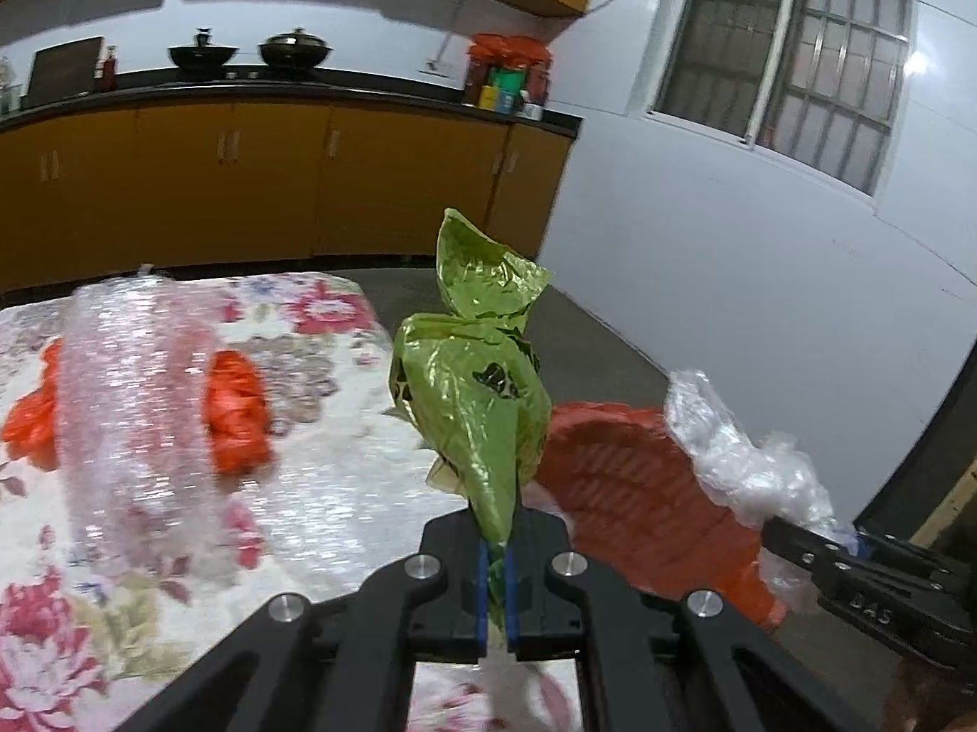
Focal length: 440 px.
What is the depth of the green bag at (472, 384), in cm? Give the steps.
Real size ≈ 4.4 cm
Edge pixels: (394, 353), (550, 415)
Size in the image = √((550 - 394)² + (415 - 353)²) = 168 px
Depth = focal length × real size / size in the image = 440 × 4.4 / 168 = 11.5 cm
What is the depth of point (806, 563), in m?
0.16
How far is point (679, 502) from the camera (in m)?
0.45
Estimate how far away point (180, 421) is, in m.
0.21
